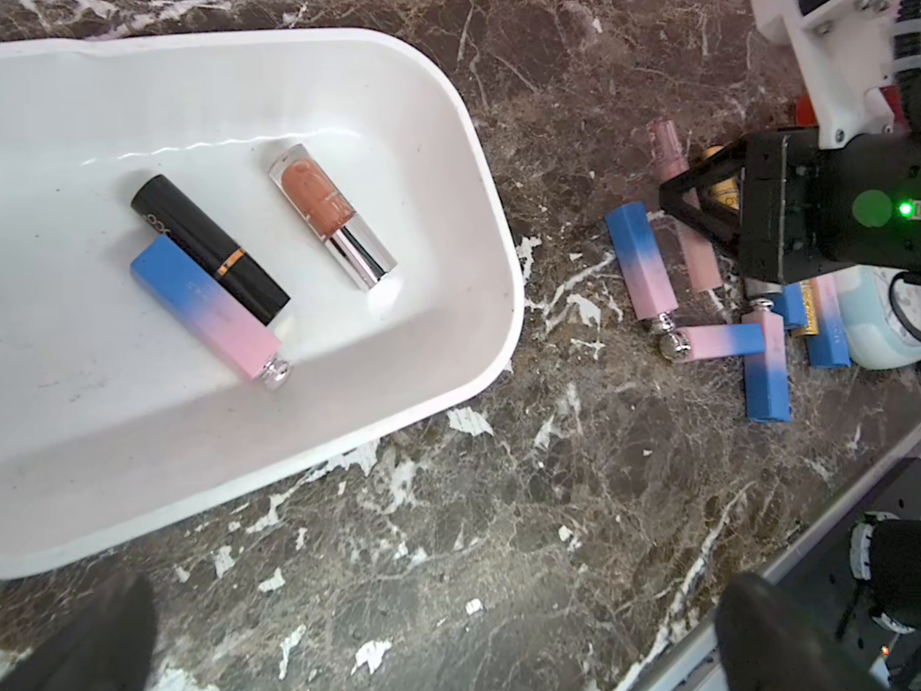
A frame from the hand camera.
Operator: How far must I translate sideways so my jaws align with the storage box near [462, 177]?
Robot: right 1.3 centimetres
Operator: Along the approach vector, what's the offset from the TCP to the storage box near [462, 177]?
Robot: 21.8 centimetres
